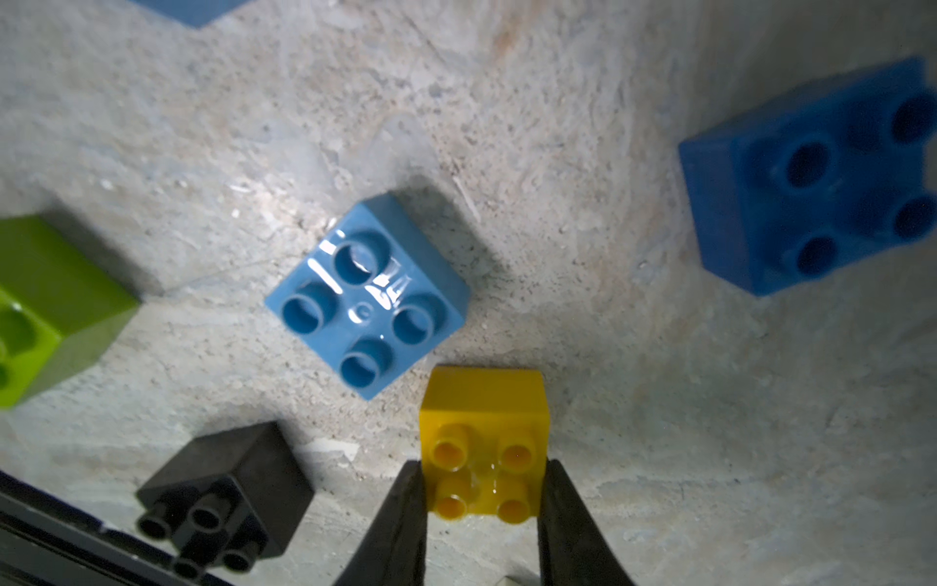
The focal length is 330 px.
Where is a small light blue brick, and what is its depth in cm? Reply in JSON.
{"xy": [368, 300], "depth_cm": 7.2}
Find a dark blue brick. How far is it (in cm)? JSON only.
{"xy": [811, 177], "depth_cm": 6.1}
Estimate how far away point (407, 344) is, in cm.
7.2
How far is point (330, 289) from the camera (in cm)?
7.1
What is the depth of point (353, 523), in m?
0.12
